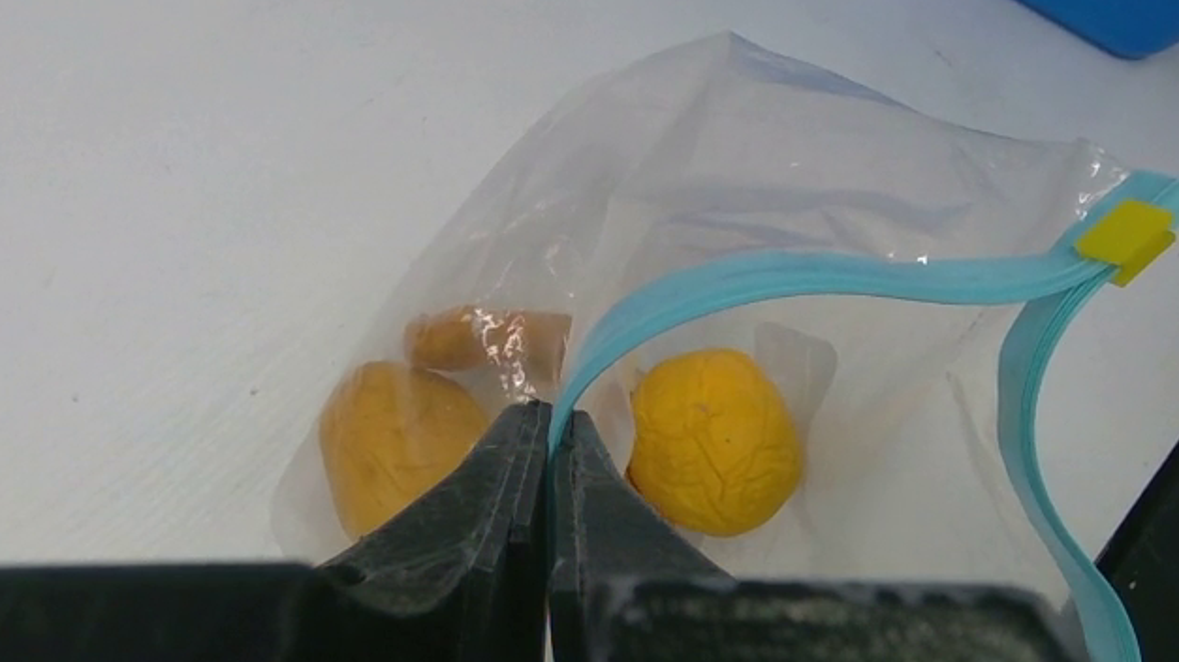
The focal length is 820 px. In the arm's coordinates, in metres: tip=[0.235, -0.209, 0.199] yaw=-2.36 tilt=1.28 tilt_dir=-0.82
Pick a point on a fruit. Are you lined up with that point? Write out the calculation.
Fruit: pixel (717, 457)
Going straight down, the gripper lands at: (517, 553)
Offset right in the image ≈ 0.062 m
Offset up in the image ≈ 0.023 m
Image right, in the arm's axes = (cos(yaw), sin(yaw)) = (cos(-2.36), sin(-2.36)) = (-0.710, -0.704)
Image up, in the arm's axes = (-sin(yaw), cos(yaw)) = (0.704, -0.710)
Move = offset right × image right + offset up × image up = 0.062 × (-0.710, -0.704) + 0.023 × (0.704, -0.710) = (-0.028, -0.060) m
New position = tip + move = (0.235, -0.209) + (-0.028, -0.060) = (0.207, -0.269) m
Length of the move = √((-0.028)² + (-0.060)²) = 0.066 m
Lined up (within 0.02 m)? 0.066 ≥ 0.02, so no
